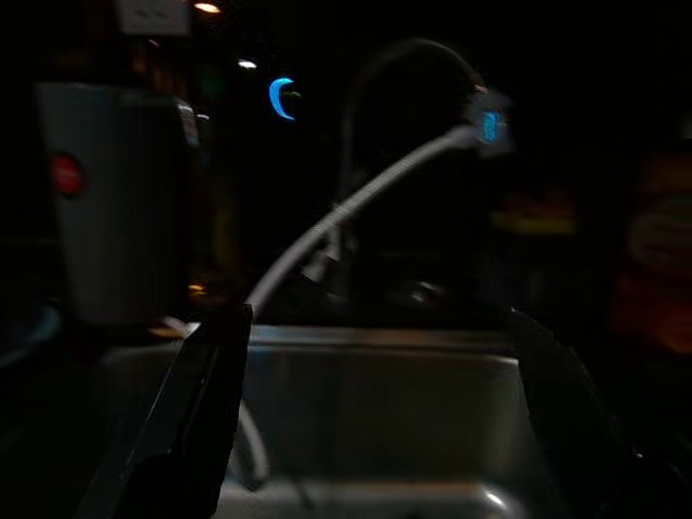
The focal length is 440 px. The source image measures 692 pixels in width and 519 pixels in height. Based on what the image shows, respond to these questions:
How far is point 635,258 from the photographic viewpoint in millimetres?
447

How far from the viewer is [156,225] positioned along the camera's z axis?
17.43 inches

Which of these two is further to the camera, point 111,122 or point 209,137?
point 209,137

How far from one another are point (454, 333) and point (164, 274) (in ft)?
1.069

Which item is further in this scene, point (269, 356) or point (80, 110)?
point (269, 356)

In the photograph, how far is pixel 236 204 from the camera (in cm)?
50.2

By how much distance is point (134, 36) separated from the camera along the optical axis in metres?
0.507

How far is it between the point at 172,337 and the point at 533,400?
45.1cm

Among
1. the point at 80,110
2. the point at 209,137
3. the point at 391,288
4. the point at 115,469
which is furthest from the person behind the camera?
the point at 391,288

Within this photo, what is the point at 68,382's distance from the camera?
39.9 cm

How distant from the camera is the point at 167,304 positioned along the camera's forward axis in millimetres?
475

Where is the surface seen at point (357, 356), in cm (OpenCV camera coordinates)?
(1.2, 11.1, 47.5)

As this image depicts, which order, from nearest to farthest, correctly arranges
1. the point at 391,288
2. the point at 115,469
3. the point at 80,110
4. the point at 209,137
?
the point at 115,469 < the point at 80,110 < the point at 209,137 < the point at 391,288

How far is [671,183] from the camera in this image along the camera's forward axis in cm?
41.9

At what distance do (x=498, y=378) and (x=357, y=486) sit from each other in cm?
20.1

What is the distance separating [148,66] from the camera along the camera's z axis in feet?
1.698

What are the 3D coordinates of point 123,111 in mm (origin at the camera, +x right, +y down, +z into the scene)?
(-202, -129, 395)

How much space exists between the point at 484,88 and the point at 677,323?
29.6cm

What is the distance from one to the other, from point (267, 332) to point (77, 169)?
245mm

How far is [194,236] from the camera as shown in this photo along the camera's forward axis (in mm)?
485

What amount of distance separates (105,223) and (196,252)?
10.1 cm

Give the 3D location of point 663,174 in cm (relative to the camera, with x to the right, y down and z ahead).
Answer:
(31.0, -7.8, 42.5)
